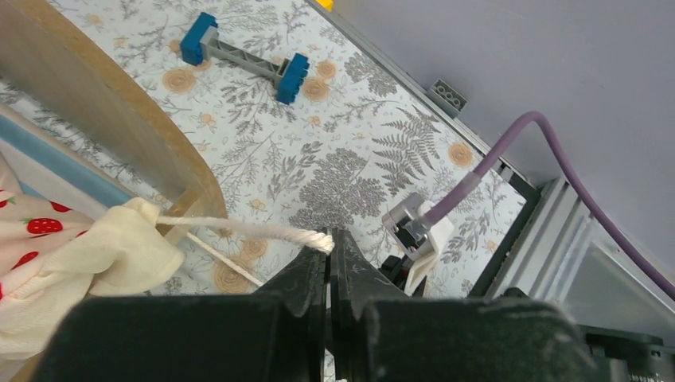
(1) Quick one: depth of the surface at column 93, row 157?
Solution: Around 39.1 cm.
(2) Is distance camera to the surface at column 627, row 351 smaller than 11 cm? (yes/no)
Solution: No.
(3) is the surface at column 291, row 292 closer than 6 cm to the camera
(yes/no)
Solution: No.
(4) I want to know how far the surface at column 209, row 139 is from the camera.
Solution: Estimated at 43.0 cm.
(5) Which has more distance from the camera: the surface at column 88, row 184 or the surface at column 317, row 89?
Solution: Probably the surface at column 317, row 89.
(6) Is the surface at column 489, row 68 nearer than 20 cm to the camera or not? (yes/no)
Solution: No.
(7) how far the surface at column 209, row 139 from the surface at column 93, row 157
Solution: Straight line: 12.9 cm.
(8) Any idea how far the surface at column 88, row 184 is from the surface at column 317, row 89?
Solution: Straight line: 31.0 cm.
